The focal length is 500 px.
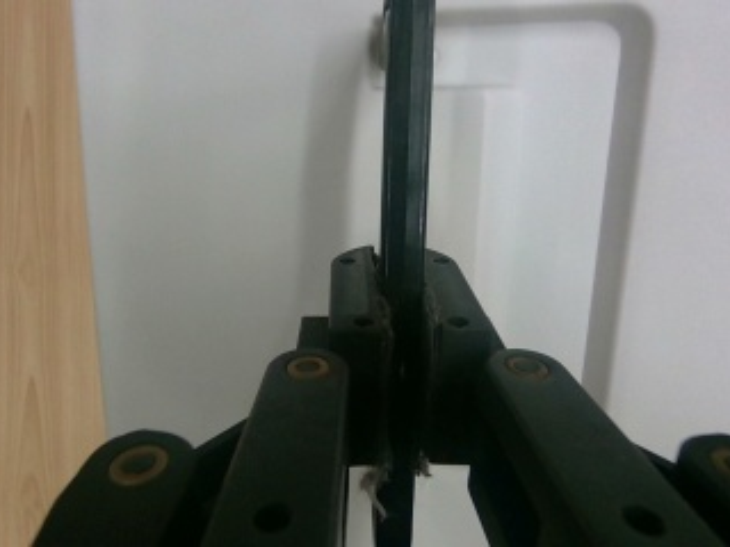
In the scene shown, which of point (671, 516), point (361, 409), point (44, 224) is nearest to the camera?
point (671, 516)

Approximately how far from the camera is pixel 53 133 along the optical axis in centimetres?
30.3

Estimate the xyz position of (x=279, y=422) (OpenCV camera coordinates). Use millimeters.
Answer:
(-11, 19, 63)

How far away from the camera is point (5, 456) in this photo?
13.36 inches

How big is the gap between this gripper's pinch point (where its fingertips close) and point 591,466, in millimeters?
63

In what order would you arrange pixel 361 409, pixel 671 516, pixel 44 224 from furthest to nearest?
pixel 44 224 → pixel 361 409 → pixel 671 516

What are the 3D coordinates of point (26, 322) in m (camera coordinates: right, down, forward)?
(-0.230, 0.033, 0.323)

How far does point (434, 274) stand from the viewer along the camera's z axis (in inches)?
3.98

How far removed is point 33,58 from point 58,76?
0.02m

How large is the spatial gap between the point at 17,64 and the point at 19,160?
59mm

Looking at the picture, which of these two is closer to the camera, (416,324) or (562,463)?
(562,463)

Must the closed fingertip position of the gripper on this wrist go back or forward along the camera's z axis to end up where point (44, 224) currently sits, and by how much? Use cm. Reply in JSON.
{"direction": "forward", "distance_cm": 19.9}

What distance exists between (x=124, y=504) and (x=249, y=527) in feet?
0.05

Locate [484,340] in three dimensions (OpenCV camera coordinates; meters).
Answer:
(0.019, 0.011, 0.080)

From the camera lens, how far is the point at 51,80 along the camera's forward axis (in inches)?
11.75

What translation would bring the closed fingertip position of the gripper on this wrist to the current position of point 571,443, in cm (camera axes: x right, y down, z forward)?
(2.0, 1.3, -5.4)

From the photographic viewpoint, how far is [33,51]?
29.6cm

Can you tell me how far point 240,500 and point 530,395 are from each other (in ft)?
0.13

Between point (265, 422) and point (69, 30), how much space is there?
33.2 centimetres

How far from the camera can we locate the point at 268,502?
5.1 cm

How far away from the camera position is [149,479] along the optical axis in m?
0.06

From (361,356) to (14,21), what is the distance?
0.35m

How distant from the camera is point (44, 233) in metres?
0.31

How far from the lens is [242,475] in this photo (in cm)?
5.4

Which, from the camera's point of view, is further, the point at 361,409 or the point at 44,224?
the point at 44,224
